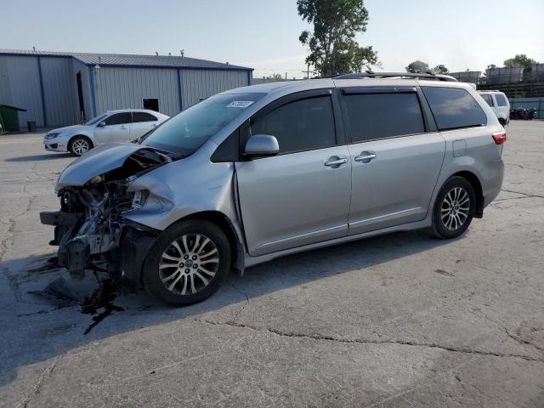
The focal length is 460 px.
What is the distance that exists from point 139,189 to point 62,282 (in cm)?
127

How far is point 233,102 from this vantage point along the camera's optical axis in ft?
14.8

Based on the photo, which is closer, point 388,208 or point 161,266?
point 161,266

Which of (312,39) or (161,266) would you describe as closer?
(161,266)

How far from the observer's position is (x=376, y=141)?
4750mm

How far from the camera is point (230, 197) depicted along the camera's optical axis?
3.90m

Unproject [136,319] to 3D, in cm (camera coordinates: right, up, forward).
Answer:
(-109, -92, 366)

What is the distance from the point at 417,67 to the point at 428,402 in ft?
23.5

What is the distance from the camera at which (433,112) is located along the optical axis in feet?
17.4

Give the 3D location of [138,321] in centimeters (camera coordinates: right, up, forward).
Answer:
(-106, -93, 361)

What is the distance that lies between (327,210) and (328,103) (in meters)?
1.07

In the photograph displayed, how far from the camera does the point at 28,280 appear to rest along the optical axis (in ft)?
14.6

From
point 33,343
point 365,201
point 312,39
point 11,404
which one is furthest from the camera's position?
point 312,39

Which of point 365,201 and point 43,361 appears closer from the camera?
point 43,361

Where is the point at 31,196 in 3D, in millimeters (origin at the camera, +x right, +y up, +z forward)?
(-4475, 135, 8492)

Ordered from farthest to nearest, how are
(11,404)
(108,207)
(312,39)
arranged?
1. (312,39)
2. (108,207)
3. (11,404)

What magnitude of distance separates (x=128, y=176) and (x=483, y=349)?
3.10 metres

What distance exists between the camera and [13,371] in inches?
116

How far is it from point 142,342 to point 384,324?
183cm

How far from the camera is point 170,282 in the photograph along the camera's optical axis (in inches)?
147

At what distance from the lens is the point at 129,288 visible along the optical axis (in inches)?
144

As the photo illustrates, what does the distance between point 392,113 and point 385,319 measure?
2.39 m

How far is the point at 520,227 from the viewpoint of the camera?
614cm
